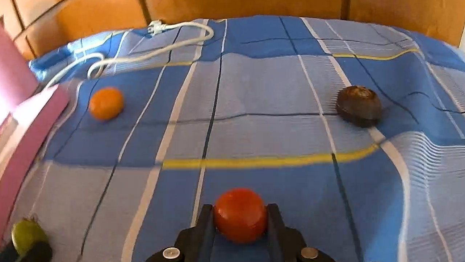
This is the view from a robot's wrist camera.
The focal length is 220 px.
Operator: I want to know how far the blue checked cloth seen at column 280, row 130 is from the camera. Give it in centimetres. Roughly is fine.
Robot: 17 centimetres
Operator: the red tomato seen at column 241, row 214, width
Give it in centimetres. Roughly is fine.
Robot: 3 centimetres
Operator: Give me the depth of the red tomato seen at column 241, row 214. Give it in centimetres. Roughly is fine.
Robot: 11 centimetres
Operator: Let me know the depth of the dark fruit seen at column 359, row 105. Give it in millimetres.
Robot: 157 millimetres
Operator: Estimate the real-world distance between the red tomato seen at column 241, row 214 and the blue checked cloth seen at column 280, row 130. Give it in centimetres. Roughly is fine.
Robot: 9 centimetres
